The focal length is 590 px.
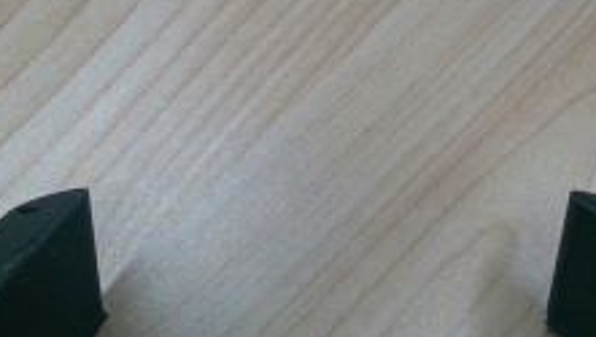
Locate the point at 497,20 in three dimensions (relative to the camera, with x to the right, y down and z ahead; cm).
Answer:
(4.5, -3.3, 13.7)

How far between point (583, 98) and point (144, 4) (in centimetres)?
9.9

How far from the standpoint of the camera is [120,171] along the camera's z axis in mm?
115

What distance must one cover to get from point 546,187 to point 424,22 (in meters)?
0.046

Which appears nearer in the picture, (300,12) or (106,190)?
(106,190)

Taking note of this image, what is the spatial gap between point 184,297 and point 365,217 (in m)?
0.037

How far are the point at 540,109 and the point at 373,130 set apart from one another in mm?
36

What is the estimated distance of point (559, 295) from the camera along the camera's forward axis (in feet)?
0.324

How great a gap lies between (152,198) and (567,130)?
0.278 ft

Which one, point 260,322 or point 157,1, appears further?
point 157,1

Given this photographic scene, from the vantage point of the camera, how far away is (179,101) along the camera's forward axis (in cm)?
12.3

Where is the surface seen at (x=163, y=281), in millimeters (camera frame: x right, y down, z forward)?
(-24, 20, 103)

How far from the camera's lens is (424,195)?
0.372ft

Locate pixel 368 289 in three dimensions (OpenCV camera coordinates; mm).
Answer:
(12, 22, 103)

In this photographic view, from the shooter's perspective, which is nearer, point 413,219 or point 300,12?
point 413,219

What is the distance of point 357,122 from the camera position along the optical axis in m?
0.122

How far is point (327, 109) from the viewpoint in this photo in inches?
4.85

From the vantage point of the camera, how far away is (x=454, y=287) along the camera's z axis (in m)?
0.104

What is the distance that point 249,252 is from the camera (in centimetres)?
10.6

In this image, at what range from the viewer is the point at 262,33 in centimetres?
13.3
